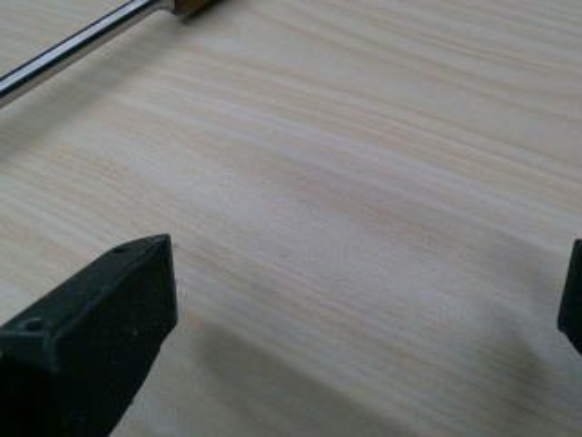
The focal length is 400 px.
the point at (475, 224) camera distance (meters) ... 0.115
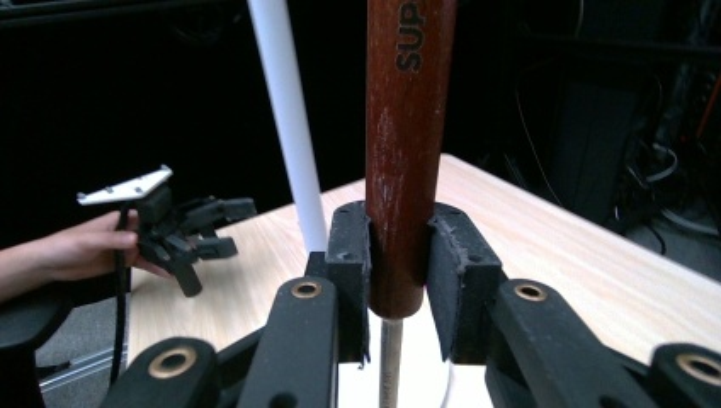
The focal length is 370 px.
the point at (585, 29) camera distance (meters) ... 1.242
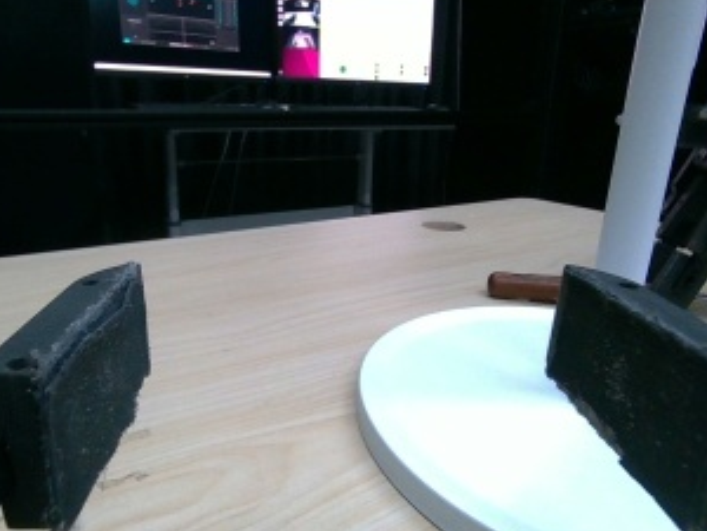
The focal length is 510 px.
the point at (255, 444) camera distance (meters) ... 0.212
